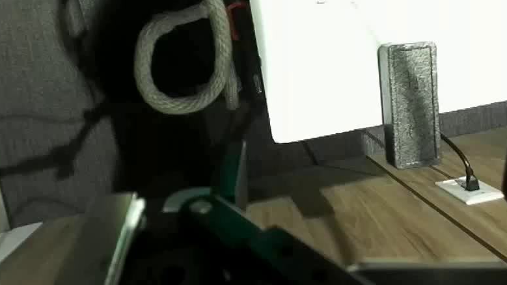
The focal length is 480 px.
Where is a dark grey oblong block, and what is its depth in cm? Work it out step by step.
Position in the image: (409, 101)
Opposite edges: (406, 44), (413, 167)
Apparent span = √((413 - 406)² + (167 - 44)²) = 123 px
True span ≈ 12.7 cm
Depth = focal length · true span / apparent span = 480 · 12.7 / 123 = 49.6 cm
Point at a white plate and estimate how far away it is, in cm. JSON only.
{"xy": [325, 88], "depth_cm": 48.4}
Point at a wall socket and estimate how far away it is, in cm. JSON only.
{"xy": [470, 190], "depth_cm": 99.5}
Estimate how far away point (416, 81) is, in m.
0.49
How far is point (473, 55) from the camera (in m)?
0.50
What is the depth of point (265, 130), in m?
1.36
